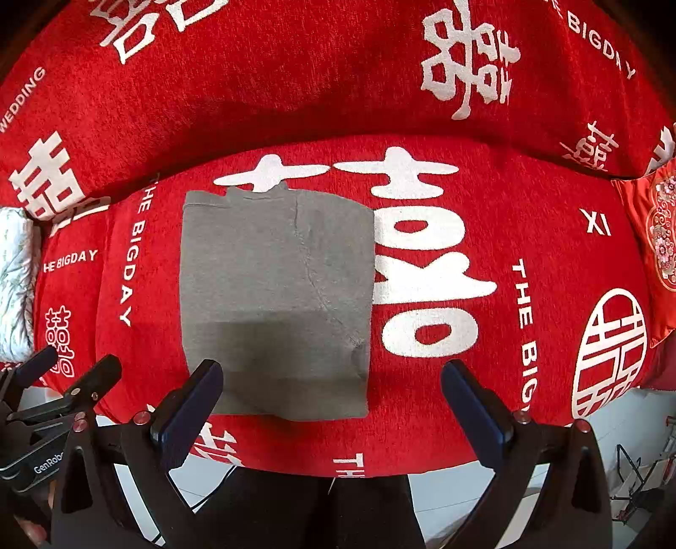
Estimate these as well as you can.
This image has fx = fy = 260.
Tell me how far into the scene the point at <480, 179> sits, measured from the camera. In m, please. Depth: 0.345 m.
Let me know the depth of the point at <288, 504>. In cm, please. 28.4 cm, roughly.
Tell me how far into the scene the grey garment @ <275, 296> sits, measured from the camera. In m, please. Its depth is about 0.275 m.
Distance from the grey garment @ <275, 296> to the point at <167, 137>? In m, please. I get 0.316 m.
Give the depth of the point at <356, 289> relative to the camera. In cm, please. It's roughly 27.2 cm from the lens.
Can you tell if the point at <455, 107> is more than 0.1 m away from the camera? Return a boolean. true
